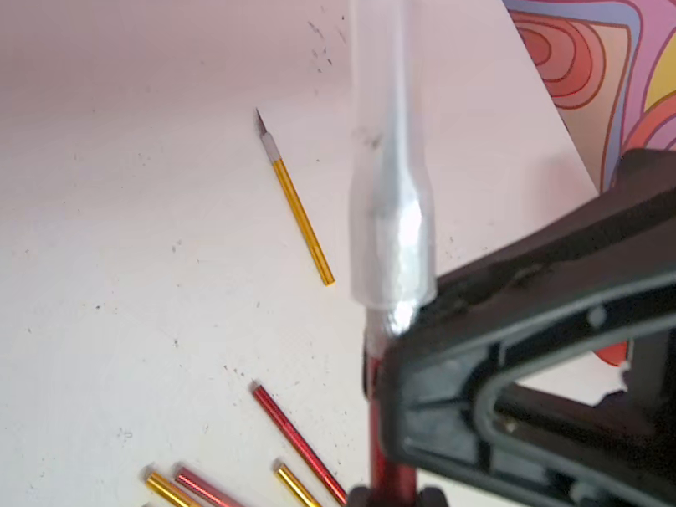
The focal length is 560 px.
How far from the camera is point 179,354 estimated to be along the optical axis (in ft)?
1.133

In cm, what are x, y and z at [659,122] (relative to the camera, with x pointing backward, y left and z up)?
(-59.9, -36.7, 14.0)

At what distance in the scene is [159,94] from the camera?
1.284ft

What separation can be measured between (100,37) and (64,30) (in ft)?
0.071

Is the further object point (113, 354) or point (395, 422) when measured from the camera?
point (113, 354)

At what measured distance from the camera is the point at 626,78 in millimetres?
616

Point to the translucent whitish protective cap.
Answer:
[388, 148]

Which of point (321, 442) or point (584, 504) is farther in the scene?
point (321, 442)

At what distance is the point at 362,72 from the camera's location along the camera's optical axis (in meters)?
0.070

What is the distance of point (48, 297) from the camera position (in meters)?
0.322

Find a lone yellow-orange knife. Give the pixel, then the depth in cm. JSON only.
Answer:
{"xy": [300, 215], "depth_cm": 41.1}

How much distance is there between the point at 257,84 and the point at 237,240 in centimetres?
12.4

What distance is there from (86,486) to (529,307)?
0.946 feet

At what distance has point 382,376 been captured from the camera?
0.262 feet

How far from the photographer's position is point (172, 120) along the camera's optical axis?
39.0 centimetres

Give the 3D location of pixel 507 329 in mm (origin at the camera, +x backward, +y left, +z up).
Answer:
(-81, -25, -10)

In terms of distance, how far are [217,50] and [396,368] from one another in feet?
1.294

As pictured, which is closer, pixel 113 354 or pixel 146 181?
pixel 113 354

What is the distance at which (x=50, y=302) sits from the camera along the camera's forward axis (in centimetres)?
32.2
